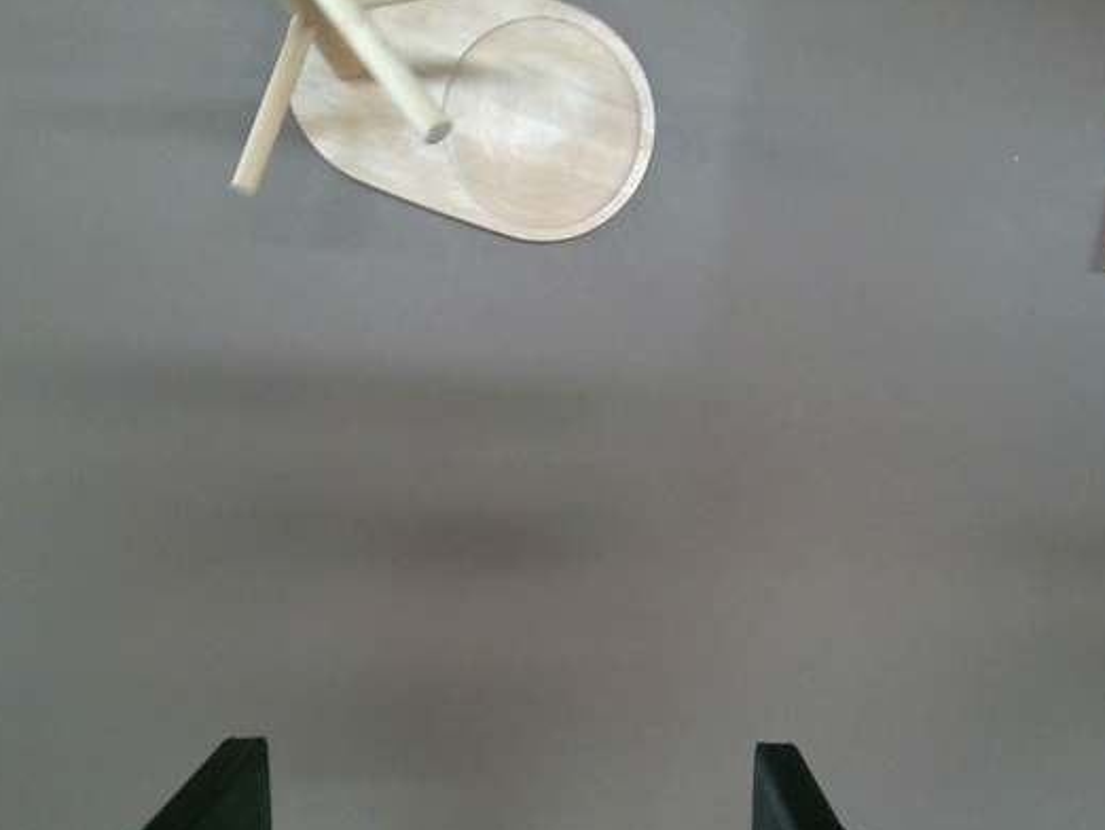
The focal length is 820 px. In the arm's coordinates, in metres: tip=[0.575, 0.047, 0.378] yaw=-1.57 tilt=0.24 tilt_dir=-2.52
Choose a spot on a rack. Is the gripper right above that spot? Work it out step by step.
Rack: pixel (542, 138)
Spot straight below the gripper: (465, 378)
Error right in the picture: about 0.054 m
Error up in the picture: about 0.144 m
Picture right, in the arm's axes = (cos(yaw), sin(yaw)) = (cos(-1.57), sin(-1.57)) = (0.001, -1.000)
Picture up, in the arm's axes = (-sin(yaw), cos(yaw)) = (1.000, 0.001)
Move = error right * picture right + error up * picture up = 0.054 * (0.001, -1.000) + 0.144 * (1.000, 0.001) = (0.144, -0.054) m
Target = tip + move = (0.575, 0.047) + (0.144, -0.054) = (0.719, -0.007) m
Length of the move = sqrt(0.144^2 + (-0.054)^2) = 0.154 m
Lined up (within 0.02 m)? 0.154 >= 0.02, so no
